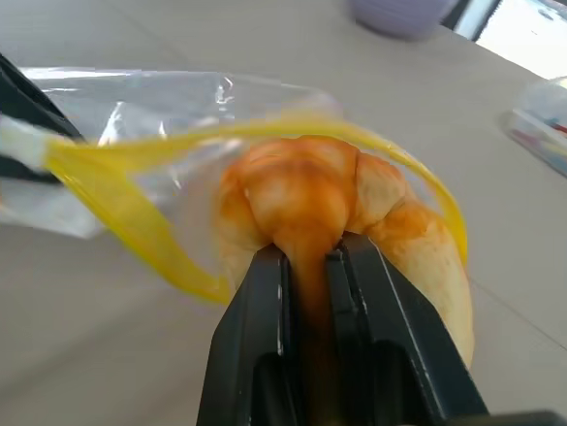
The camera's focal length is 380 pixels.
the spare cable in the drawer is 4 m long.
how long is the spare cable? 4 m
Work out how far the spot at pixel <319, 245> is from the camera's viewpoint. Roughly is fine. 3 inches
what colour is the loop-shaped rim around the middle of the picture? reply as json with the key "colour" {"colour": "yellow"}
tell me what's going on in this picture a black gripper is holding what looks like a golden-brown bread roll at the yellow-rimmed opening of a clear plastic bag. another dark gripper-like thing on the left seems to be holding the bag's edge. it's all over a plain greyish table, with a purple object and a see-through package with colourful bits in the background.
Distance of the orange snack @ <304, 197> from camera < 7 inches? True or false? true
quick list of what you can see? bread roll, clear plastic bag, black gripper, purple object, clear package, table
